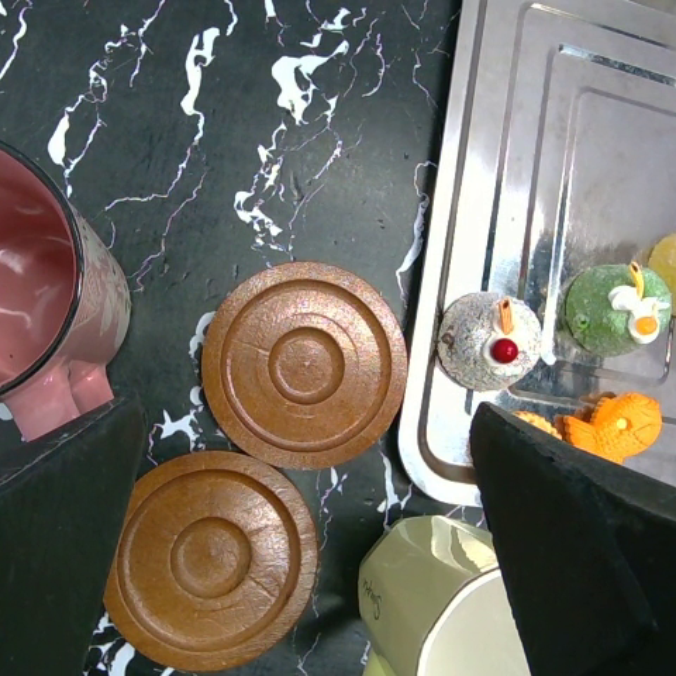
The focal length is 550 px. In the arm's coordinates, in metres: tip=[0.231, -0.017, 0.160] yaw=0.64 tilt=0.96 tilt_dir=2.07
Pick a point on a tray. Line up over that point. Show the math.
Tray: pixel (610, 120)
Spot straight below the gripper: (253, 397)
Offset right in the picture ≈ 0.223 m
Offset up in the picture ≈ 0.173 m
Picture right, in the arm's axes = (cos(yaw), sin(yaw)) = (cos(0.64), sin(0.64)) = (0.802, 0.597)
Picture up, in the arm's axes = (-sin(yaw), cos(yaw)) = (-0.597, 0.802)
Move = offset right × picture right + offset up × picture up = 0.223 × (0.802, 0.597) + 0.173 × (-0.597, 0.802) = (0.076, 0.272) m
Target = tip + move = (0.231, -0.017) + (0.076, 0.272) = (0.307, 0.255) m
Distance to move = √(0.076² + 0.272²) = 0.282 m
Lined up to begin with (within 0.02 m)? 0.282 ≥ 0.02, so no
